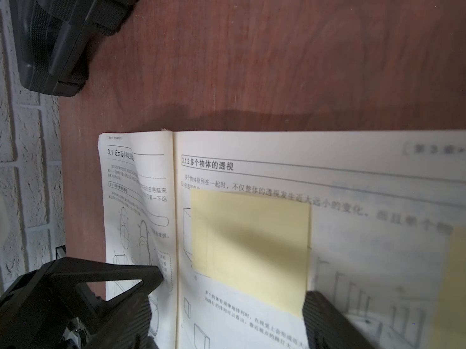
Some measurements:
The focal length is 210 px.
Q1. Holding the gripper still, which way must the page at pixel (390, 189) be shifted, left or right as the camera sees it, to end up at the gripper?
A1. Left

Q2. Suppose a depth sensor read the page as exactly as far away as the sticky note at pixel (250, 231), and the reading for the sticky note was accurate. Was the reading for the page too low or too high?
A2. Too high

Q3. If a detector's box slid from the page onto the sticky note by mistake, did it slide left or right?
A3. Left

